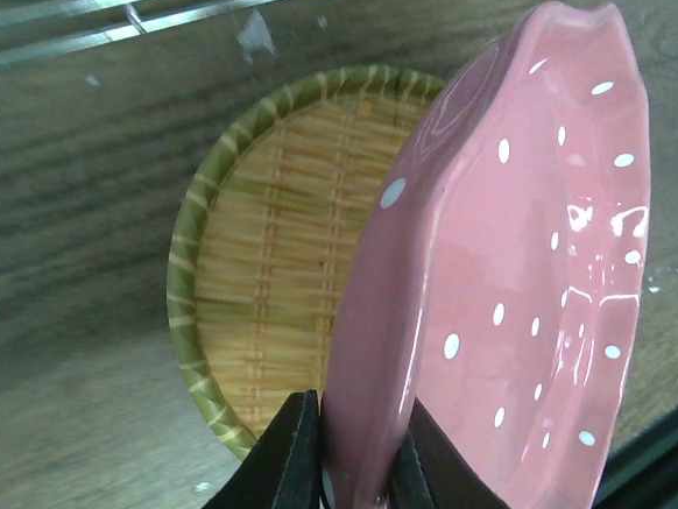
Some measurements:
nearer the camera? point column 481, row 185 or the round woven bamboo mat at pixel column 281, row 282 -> In the comparison between point column 481, row 185 and the round woven bamboo mat at pixel column 281, row 282, the closer to the camera is point column 481, row 185.
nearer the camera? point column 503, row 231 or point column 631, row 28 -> In the comparison between point column 503, row 231 and point column 631, row 28, the closer to the camera is point column 503, row 231.
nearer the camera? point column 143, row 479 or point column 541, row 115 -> In the comparison between point column 143, row 479 and point column 541, row 115, the closer to the camera is point column 541, row 115.
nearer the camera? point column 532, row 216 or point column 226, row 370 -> In the comparison between point column 532, row 216 and point column 226, row 370, the closer to the camera is point column 532, row 216.
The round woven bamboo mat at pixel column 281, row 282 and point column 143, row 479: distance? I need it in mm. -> Measured point to point, the round woven bamboo mat at pixel column 281, row 282 and point column 143, row 479 are 89 mm apart.
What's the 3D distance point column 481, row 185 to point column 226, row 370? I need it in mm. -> The vector from point column 481, row 185 to point column 226, row 370 has a length of 110 mm.
